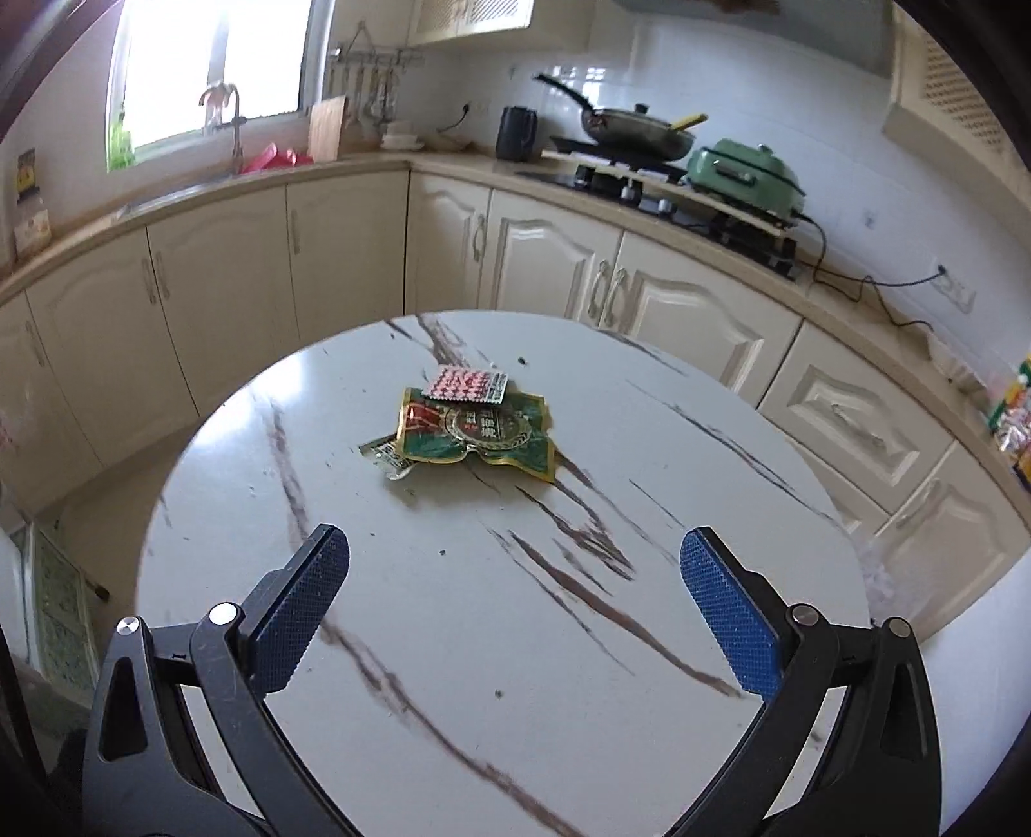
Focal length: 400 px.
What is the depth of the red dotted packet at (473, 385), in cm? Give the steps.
Actual span ≈ 6.3 cm
Edge pixels: (431, 381), (506, 389)
Apparent span = √((506 − 431)² + (389 − 381)²) = 75 px
Distance = focal length × actual span / apparent span = 400 × 6.3 / 75 = 33.6 cm
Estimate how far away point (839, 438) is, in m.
0.565
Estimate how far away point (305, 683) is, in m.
0.142
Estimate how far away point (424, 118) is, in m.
1.471
